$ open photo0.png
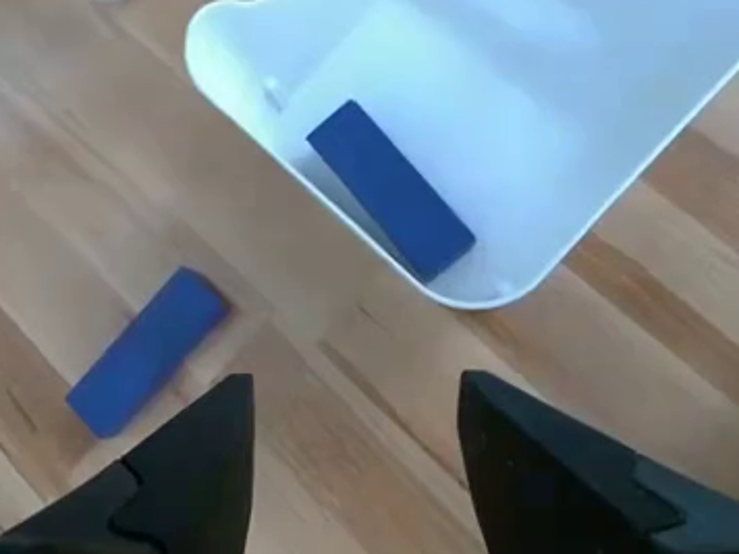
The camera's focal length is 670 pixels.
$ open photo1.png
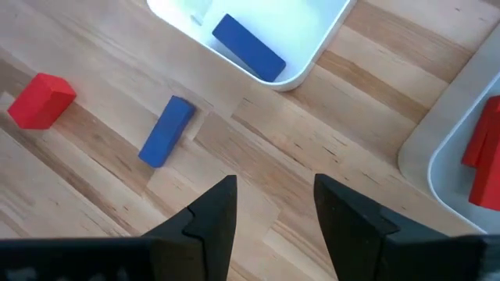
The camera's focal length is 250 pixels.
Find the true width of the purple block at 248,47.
approx. 0.9 in

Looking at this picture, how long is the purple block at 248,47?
approx. 3.0 in

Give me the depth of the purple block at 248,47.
approx. 9.4 in

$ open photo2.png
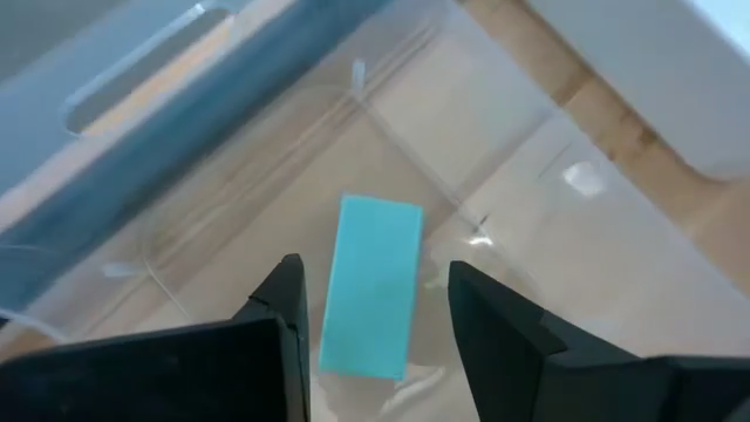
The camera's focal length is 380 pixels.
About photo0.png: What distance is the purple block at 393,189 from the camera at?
approx. 10.3 in

